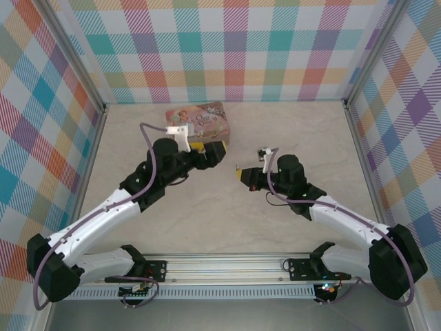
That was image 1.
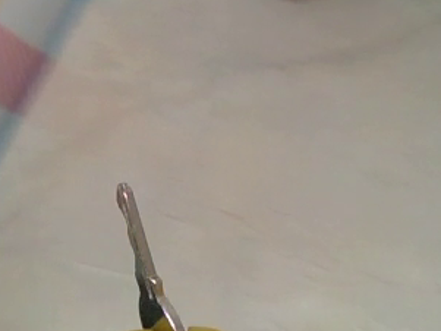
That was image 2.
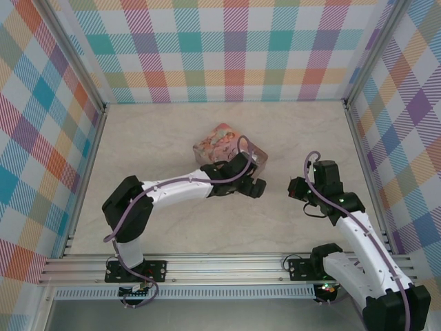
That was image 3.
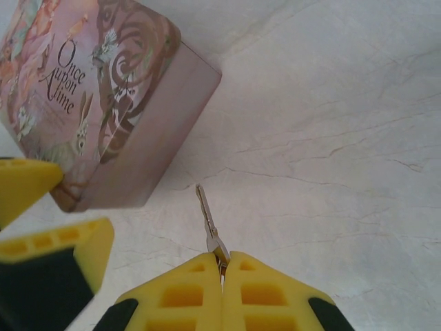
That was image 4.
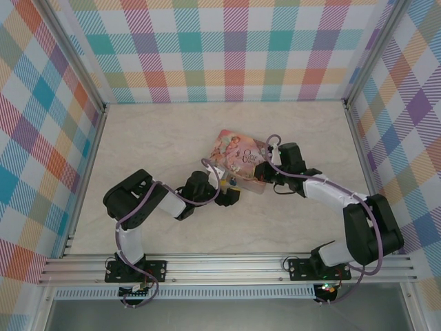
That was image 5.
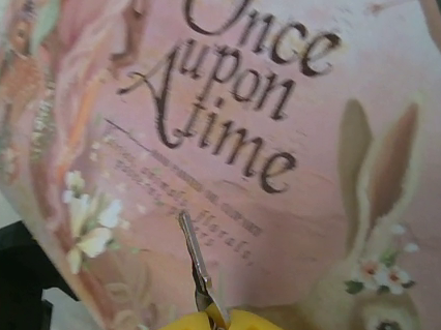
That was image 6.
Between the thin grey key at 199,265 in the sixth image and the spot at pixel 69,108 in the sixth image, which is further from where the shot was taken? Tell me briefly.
The spot at pixel 69,108 in the sixth image lies farther out.
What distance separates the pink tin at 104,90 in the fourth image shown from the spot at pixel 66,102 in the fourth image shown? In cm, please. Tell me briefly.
They're about 5.0 cm apart.
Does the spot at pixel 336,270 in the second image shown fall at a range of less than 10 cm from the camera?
no
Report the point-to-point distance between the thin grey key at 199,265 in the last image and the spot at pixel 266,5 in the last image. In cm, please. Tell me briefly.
Looks like 6.7 cm.
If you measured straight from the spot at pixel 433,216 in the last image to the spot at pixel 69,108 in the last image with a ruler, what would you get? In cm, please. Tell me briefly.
They're about 12.9 cm apart.
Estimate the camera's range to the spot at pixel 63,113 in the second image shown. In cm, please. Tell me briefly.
Around 58.9 cm.
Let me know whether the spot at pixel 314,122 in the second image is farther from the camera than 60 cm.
no
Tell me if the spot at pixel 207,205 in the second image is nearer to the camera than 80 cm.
yes
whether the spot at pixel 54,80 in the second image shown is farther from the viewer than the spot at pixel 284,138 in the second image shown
yes
